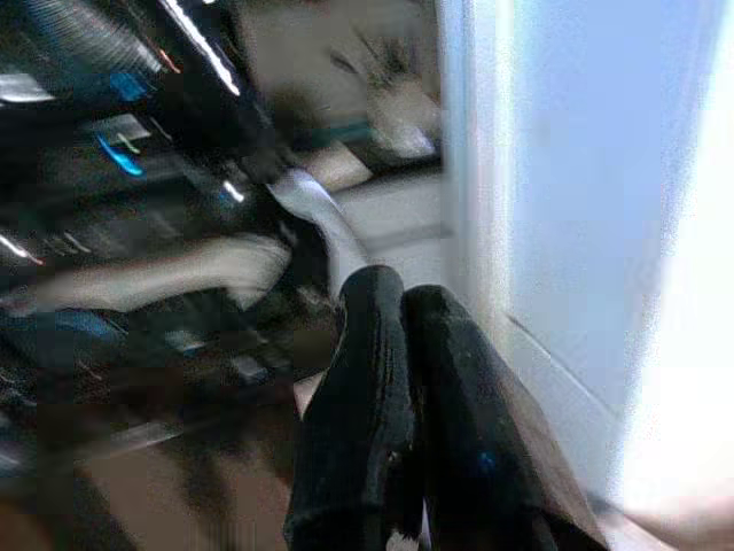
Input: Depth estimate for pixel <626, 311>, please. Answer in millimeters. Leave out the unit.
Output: 215
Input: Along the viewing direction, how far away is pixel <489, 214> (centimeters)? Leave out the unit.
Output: 31.4
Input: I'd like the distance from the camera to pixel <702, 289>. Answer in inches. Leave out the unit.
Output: 7.4
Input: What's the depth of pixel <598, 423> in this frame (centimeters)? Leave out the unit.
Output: 24.9
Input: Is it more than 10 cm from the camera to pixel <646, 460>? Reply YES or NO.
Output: YES
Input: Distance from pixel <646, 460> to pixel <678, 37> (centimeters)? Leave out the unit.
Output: 20.0
